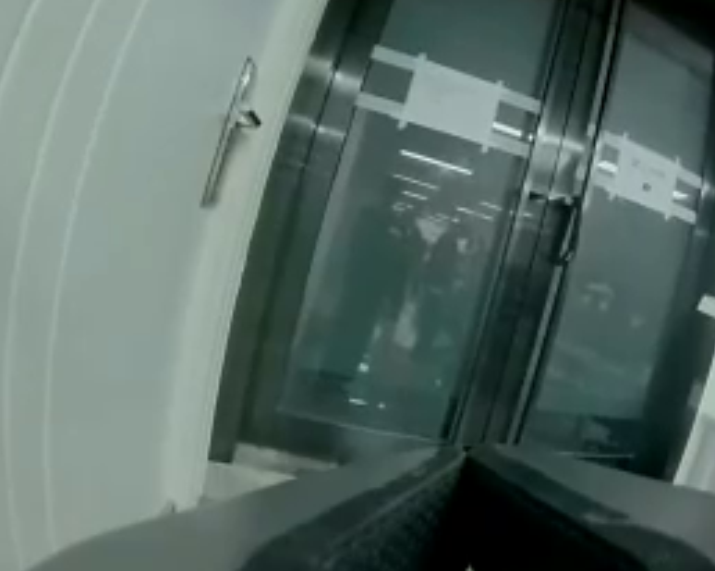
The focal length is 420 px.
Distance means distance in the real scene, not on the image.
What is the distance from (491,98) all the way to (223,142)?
96.2 centimetres

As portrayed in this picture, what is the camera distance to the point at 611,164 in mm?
1360

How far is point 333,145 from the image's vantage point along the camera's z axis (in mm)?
1350

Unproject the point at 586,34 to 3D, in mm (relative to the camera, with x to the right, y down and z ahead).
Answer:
(855, -989, 1286)

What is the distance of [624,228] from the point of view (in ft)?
4.57

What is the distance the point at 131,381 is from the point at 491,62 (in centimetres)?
143.5

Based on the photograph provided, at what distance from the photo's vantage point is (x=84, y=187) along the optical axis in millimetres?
477

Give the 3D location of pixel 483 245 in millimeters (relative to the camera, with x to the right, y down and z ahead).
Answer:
(437, -139, 1407)

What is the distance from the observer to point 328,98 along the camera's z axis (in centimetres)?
132.5

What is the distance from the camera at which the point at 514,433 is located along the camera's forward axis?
145.4 cm

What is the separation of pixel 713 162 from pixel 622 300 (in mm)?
805

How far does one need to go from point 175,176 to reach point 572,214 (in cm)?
125.5

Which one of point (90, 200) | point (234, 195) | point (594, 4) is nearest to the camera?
point (90, 200)

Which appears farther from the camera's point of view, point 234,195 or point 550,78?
point 550,78

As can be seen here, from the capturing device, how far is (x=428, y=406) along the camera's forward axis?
4.882 feet

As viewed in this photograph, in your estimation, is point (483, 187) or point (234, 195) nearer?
point (234, 195)

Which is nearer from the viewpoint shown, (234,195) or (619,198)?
(234,195)

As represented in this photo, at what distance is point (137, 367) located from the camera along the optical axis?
767 mm

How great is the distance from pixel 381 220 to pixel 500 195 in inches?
17.04

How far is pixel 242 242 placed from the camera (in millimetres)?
1153

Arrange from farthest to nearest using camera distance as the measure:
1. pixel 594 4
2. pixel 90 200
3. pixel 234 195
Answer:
pixel 594 4, pixel 234 195, pixel 90 200

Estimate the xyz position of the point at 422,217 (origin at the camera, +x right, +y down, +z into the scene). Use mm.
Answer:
(217, -231, 1393)

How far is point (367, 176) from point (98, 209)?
3.167 feet
